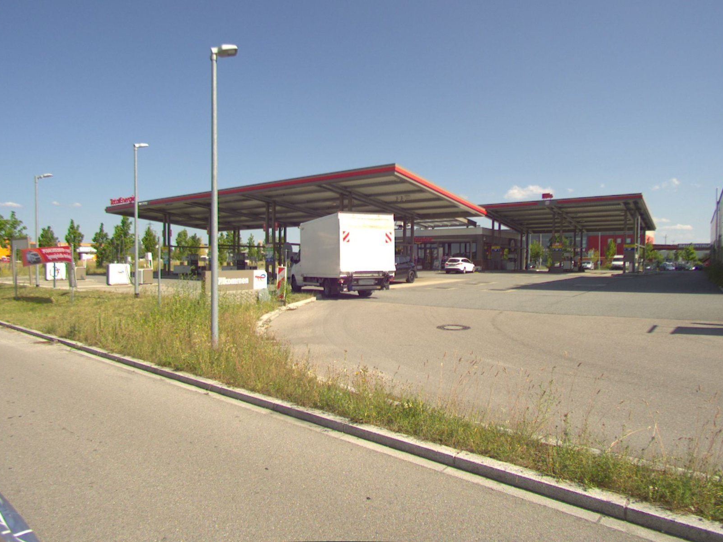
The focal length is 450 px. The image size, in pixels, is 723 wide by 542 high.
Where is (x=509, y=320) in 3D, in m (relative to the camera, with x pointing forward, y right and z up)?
(11.94, 3.86, -1.26)

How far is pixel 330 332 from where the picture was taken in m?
10.5

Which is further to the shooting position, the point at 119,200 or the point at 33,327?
the point at 119,200

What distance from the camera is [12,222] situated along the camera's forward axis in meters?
45.6

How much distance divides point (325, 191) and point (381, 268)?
1206cm

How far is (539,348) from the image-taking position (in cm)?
826

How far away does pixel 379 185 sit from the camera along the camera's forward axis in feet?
87.6

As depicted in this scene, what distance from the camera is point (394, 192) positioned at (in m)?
28.5

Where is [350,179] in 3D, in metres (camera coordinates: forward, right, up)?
(24.71, -0.61, 4.92)

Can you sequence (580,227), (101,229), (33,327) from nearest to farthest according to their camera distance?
(33,327)
(580,227)
(101,229)

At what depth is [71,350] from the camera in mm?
8884

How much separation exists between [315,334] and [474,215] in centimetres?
2533

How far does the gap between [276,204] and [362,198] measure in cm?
706

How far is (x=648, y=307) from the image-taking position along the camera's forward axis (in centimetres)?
1410

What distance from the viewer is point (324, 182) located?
25.8 metres

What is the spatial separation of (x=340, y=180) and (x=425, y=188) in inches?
195

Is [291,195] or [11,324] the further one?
[291,195]

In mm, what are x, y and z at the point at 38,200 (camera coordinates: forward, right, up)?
(19591, -14452, 3080)

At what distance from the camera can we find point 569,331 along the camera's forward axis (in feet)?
33.1

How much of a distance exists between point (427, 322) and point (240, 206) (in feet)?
90.9

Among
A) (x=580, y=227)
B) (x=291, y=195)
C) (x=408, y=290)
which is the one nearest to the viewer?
(x=408, y=290)

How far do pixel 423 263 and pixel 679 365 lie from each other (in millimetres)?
44047
